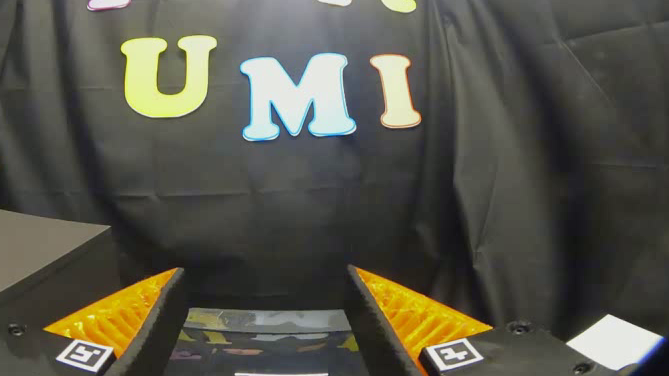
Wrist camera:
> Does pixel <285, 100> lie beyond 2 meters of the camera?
no
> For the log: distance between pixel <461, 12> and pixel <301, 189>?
From pixel <461, 12> to pixel <301, 189> it is 1.049 meters.
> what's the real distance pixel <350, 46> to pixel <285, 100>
Pixel <350, 46> and pixel <285, 100> are 0.340 meters apart.
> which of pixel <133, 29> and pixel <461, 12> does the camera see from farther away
Ranking pixel <133, 29> and pixel <461, 12> by depth, the farther comes out as pixel <461, 12>.
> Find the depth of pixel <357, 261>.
In this image, the depth of pixel <357, 261> is roughly 1.121 meters.
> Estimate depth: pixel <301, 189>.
Pixel <301, 189> is at a depth of 1.039 meters.
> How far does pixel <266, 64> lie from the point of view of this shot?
In camera coordinates, pixel <266, 64> has a depth of 0.986 meters.
